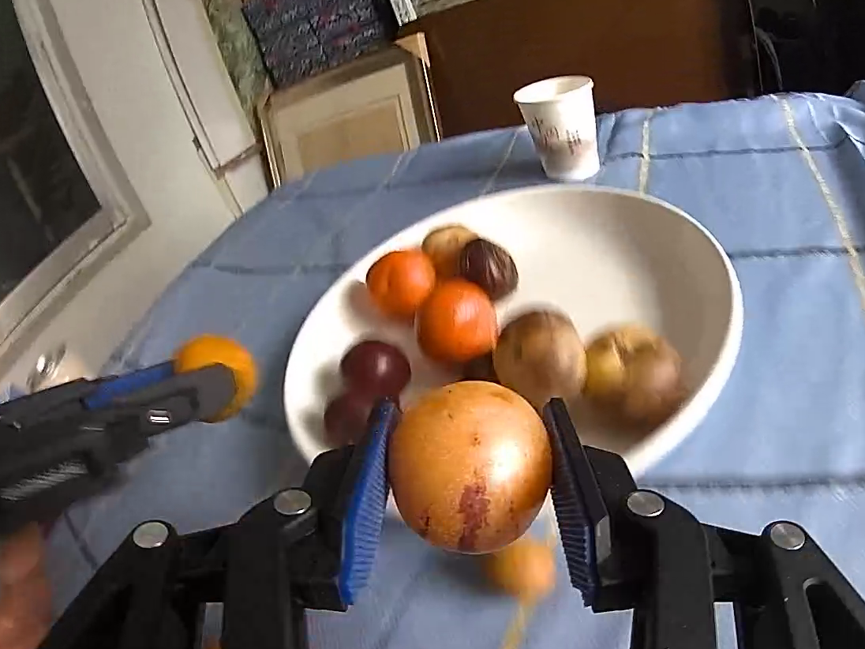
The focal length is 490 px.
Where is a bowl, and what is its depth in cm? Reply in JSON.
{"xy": [610, 258], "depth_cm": 31.1}
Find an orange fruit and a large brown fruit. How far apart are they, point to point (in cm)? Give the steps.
Orange fruit: pixel (457, 325), depth ≈ 24.8 cm
Large brown fruit: pixel (469, 454), depth ≈ 9.5 cm
Difference in the image plane ≈ 1.7 cm
Depth difference = 24.8 − 9.5 = 15.3 cm
Straight-line distance = √(difference in the image plane² + depth difference²) = √(1.7² + 15.3²) = 15.4 cm
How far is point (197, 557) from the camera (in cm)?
6.6
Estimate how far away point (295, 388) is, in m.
0.26
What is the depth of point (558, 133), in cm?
40.9
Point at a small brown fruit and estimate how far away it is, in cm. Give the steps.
Location: (488, 265)
Edges: (463, 248), (514, 287)
Apparent size = √((514 − 463)² + (287 − 248)²) = 64 px
True size ≈ 3.9 cm
Depth = focal length × true size ÷ apparent size = 490 × 3.9 ÷ 64 = 29.9 cm
